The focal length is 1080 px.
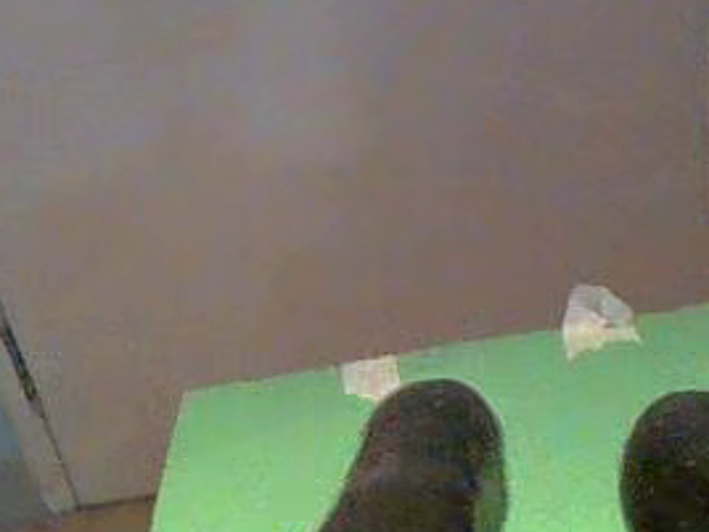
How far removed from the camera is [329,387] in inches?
23.99

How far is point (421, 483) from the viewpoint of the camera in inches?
2.97

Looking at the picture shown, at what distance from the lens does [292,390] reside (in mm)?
616

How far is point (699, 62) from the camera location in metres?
1.13
